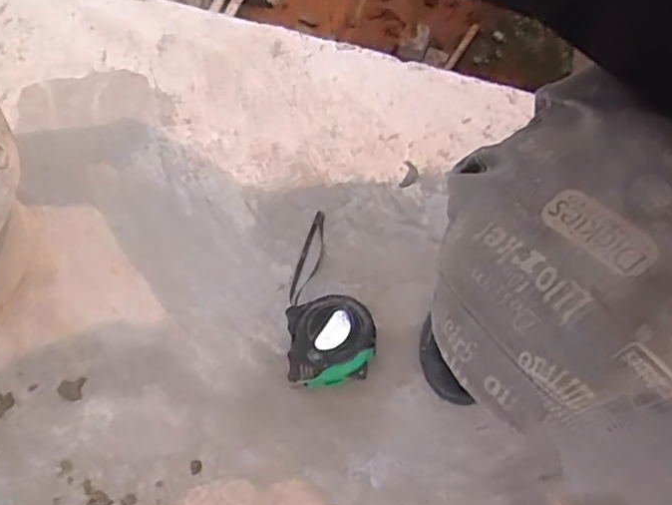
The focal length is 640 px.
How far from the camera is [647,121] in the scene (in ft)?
0.743

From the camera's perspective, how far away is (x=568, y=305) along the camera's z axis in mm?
202

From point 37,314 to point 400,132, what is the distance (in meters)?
0.410

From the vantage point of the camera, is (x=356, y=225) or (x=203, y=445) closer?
(x=203, y=445)

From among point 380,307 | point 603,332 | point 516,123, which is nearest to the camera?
point 603,332

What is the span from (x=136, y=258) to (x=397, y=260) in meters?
0.261

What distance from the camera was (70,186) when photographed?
66.0 cm

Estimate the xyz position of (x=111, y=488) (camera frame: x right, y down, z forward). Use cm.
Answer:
(-19.3, 20.2, 54.6)

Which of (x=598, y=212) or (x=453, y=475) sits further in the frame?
(x=453, y=475)

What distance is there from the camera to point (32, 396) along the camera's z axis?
57.8 cm

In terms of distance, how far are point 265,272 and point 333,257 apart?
69 mm

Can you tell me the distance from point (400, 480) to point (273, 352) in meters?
0.160

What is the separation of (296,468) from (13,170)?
1.105ft

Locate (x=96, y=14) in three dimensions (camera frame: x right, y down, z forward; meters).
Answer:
(-0.284, -0.282, 0.754)

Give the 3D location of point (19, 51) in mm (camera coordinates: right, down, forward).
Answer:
(-368, -233, 739)

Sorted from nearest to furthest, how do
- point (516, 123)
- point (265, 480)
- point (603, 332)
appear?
point (603, 332) → point (265, 480) → point (516, 123)

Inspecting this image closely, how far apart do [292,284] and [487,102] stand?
0.294 m

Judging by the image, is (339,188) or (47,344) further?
(339,188)

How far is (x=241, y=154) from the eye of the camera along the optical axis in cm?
67.9

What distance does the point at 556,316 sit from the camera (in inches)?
7.98

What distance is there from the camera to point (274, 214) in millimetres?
650

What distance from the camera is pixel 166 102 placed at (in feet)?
2.309

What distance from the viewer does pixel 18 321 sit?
1.983 feet
